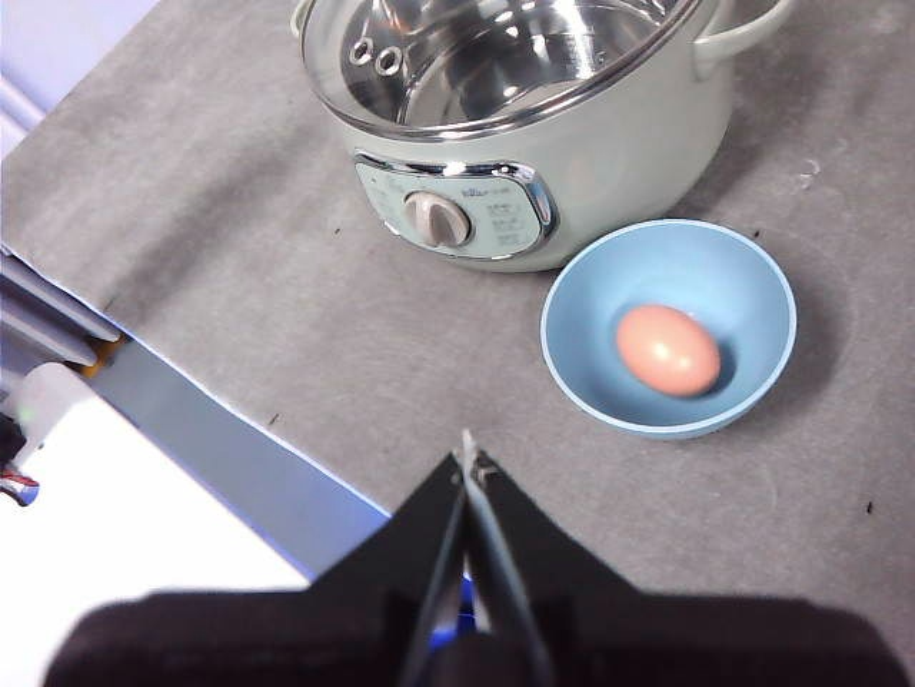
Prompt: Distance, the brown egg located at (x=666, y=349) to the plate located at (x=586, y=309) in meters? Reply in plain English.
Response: Roughly 0.053 m.

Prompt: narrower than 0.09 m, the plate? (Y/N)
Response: N

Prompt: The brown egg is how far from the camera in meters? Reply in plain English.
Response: Estimated at 0.330 m.

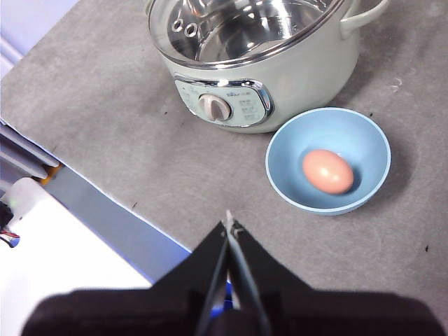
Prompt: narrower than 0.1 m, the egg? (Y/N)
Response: Y

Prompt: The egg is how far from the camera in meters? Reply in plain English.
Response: Estimated at 0.331 m.

